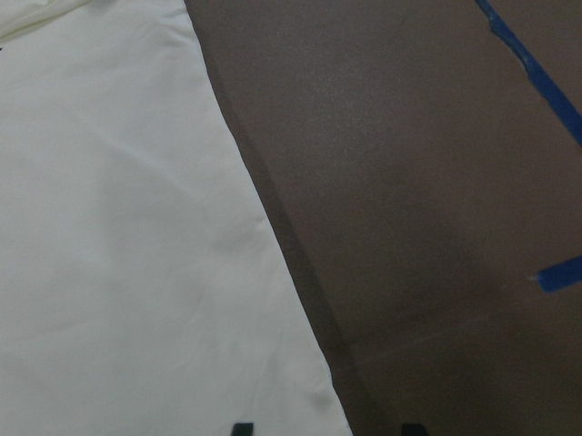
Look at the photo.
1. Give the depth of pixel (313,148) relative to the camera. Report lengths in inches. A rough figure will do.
9
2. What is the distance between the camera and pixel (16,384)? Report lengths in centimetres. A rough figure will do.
20
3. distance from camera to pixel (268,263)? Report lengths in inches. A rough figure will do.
8
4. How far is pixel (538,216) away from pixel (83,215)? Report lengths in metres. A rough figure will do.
0.24
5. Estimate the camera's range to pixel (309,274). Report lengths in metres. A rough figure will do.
0.20
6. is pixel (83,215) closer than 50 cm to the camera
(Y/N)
Y
